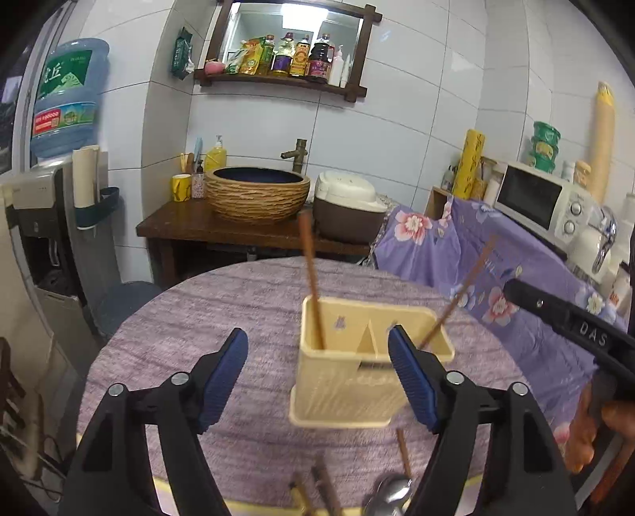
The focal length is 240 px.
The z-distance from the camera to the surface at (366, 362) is 7.2in.
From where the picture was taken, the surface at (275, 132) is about 38.2in away.
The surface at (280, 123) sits 37.4in from the camera.
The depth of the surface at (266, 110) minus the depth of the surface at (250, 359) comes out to 22.8in.
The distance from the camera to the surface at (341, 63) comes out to 30.3in.
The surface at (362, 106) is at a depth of 37.4in.
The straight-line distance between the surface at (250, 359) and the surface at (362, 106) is 44.3in.
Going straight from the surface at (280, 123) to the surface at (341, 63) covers 15.6in.
